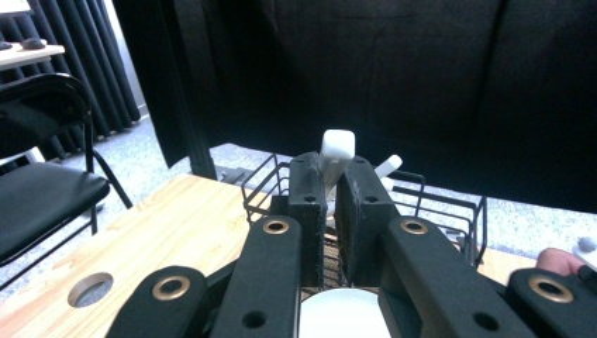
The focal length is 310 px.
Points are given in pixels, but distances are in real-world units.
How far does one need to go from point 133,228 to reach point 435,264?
496 mm

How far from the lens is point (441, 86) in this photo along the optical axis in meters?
1.053

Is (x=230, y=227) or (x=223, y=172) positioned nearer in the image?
(x=230, y=227)

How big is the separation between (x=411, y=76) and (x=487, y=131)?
32.7 centimetres

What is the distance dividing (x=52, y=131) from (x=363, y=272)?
96.1cm

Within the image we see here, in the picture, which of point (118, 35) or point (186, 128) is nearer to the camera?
point (186, 128)

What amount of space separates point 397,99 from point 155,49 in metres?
0.962

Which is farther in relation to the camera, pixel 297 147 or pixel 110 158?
pixel 110 158

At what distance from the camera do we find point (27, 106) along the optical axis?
27.50 inches

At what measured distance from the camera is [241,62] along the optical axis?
1.353m

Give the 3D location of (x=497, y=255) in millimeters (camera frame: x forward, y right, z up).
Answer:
(391, 256, -111)

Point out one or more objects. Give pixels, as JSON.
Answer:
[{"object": "basket", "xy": [440, 204]}, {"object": "spoon handle", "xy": [335, 149]}]

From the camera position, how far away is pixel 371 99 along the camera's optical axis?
46.49 inches

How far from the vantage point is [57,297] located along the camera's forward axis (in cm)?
36.8

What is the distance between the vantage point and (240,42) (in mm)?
1301

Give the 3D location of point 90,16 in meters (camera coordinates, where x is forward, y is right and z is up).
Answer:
(1.848, -1.268, 0.936)

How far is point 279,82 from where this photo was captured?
131.7 centimetres

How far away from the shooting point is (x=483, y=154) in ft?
3.634
